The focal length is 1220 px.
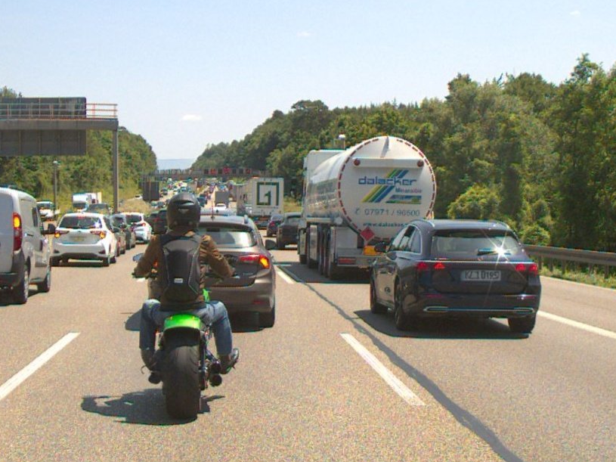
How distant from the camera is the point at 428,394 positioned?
1081 centimetres

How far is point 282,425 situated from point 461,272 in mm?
7210

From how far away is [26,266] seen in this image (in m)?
20.3

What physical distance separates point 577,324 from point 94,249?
19.3 meters

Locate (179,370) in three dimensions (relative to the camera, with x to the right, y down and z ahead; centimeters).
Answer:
(-93, 96, 884)

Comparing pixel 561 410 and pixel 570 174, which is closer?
pixel 561 410

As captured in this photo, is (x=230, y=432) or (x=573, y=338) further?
(x=573, y=338)

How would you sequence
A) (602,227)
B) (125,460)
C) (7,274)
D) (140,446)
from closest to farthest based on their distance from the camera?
(125,460) → (140,446) → (7,274) → (602,227)

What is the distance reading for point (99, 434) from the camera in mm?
8505

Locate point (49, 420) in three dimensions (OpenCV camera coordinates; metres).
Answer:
(-1.93, 1.34, 9.03)

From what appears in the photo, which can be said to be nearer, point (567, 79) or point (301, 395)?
point (301, 395)

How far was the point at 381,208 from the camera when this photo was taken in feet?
95.1

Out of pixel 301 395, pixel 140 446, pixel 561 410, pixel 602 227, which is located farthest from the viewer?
pixel 602 227

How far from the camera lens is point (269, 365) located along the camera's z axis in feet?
41.2

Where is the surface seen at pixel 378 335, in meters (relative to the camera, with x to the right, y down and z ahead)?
(0.92, 1.31, 16.18)

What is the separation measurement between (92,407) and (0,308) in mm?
9890

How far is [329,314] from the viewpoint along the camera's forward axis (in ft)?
62.5

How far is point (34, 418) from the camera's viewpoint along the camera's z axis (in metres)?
9.02

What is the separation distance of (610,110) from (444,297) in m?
48.2

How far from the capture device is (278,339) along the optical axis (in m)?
15.3

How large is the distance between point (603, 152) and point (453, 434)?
5714 cm

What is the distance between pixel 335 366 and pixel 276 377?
0.92 metres

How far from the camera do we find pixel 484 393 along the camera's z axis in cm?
1082
